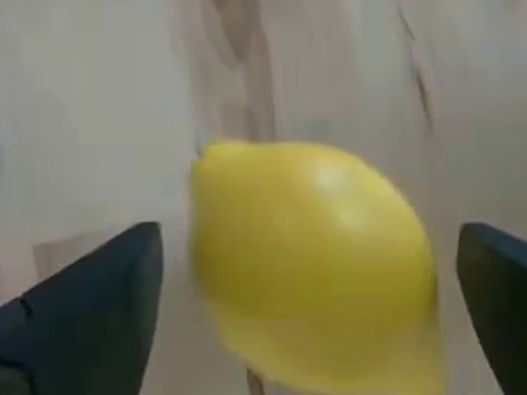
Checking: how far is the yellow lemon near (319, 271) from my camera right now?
The distance between the lens and the yellow lemon near (319, 271) is 0.090 m.
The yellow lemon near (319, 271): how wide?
Side to side, the width of the yellow lemon near (319, 271) is about 0.043 m.
